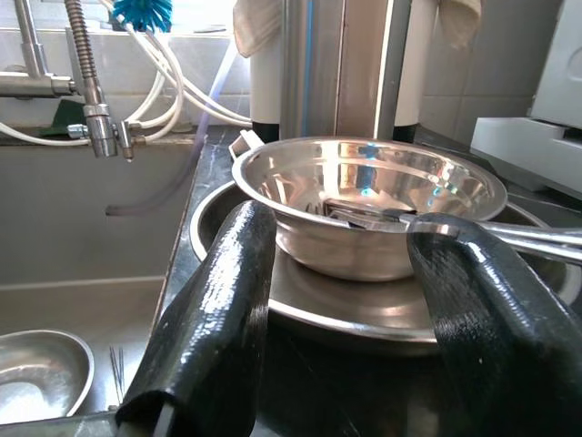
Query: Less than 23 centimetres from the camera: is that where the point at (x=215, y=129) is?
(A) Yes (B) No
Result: B
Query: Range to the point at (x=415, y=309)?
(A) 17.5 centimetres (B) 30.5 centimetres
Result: A
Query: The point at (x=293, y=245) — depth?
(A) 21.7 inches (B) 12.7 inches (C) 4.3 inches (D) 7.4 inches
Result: D
